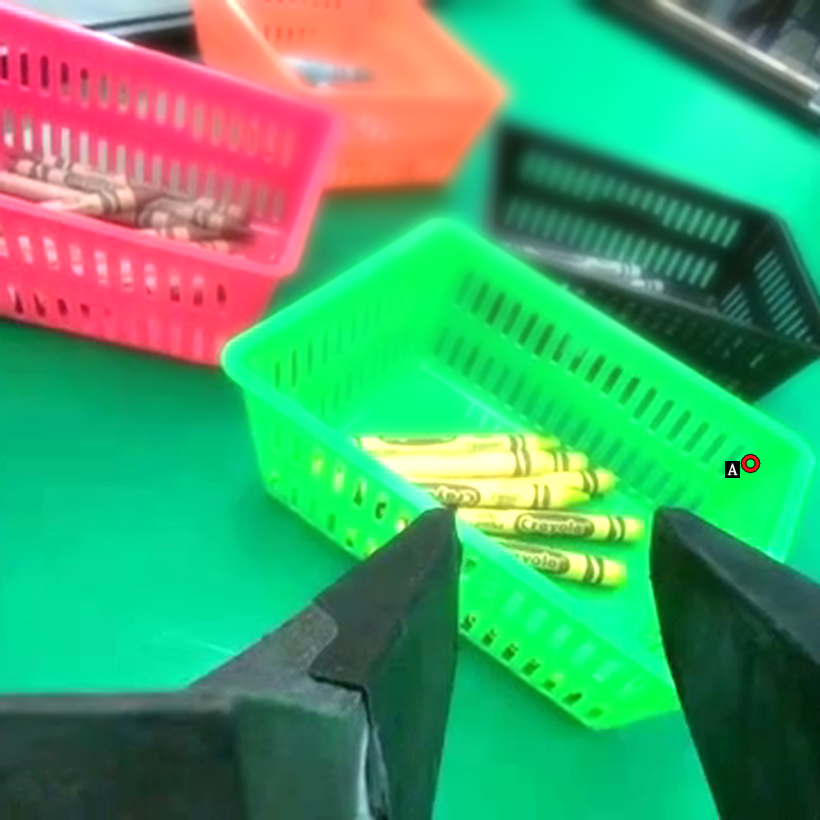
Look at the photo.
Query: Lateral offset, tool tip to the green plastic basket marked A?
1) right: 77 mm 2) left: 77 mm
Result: 1
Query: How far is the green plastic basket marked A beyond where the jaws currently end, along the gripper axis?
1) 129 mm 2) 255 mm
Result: 1
